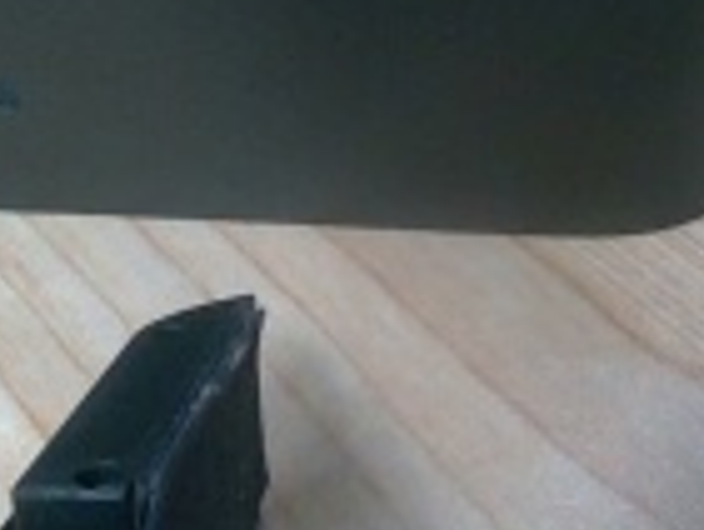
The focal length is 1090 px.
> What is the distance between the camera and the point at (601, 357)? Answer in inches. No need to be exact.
The camera is 5 in from the point at (601, 357).
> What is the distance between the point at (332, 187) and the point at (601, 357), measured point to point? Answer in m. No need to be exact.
approx 0.03 m
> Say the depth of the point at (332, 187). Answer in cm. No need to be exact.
Roughly 12 cm.
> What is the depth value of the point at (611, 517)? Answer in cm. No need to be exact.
The point at (611, 517) sits about 10 cm away.
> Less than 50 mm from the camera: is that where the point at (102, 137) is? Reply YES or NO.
NO
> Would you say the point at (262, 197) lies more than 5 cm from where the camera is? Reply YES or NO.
YES
